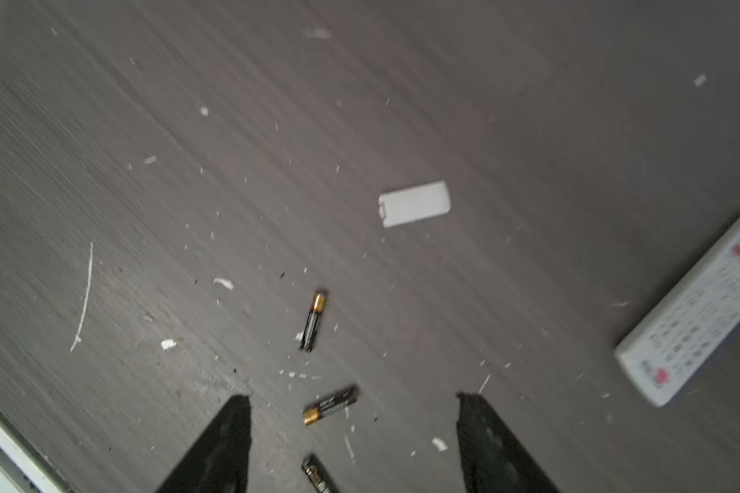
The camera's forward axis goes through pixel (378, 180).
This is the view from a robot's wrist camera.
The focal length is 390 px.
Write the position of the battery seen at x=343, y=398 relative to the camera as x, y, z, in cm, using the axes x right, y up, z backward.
(-1.3, -15.3, -30.7)
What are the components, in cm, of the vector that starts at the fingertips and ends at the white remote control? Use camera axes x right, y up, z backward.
(24.5, -7.1, -21.7)
